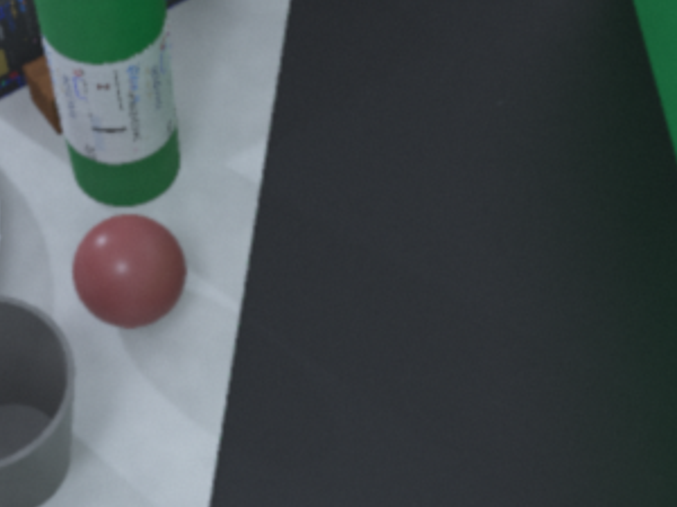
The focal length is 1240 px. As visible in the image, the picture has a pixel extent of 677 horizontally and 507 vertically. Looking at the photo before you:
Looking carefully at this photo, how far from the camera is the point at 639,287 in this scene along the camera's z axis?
65.2 cm

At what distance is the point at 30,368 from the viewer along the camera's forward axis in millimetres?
564

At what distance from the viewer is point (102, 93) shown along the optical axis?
0.581 m

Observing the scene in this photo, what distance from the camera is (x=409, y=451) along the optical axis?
595 millimetres

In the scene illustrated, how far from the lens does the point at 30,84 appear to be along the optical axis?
0.678 metres
